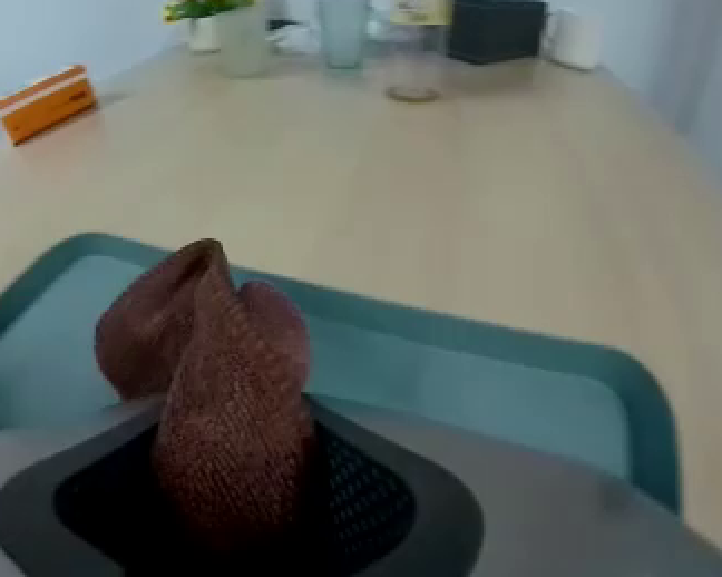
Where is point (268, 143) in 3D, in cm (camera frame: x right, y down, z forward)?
(-7.9, -13.2, 27.8)

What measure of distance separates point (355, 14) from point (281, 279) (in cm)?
42.4

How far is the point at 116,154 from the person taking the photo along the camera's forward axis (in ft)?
0.87

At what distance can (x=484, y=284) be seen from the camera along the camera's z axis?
7.36 inches

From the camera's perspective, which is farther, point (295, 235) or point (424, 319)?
point (295, 235)

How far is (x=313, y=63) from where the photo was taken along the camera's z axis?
0.46 m

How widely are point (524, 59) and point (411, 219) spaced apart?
1.744 ft

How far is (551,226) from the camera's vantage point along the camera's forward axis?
0.22 meters

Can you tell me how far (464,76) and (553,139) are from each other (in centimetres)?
19.0

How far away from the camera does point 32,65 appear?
2.249ft

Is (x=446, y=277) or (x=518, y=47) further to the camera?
(x=518, y=47)

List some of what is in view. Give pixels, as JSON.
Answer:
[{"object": "cloth", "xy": [217, 384]}]

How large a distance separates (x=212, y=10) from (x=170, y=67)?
0.17 metres

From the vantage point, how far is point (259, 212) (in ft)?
0.70

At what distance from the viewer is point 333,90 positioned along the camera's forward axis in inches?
14.64

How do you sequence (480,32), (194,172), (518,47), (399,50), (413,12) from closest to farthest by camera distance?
(194,172) < (413,12) < (399,50) < (480,32) < (518,47)

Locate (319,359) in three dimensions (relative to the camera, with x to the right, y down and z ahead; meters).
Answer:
(-0.017, 0.032, 0.151)

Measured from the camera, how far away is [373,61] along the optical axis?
1.523ft
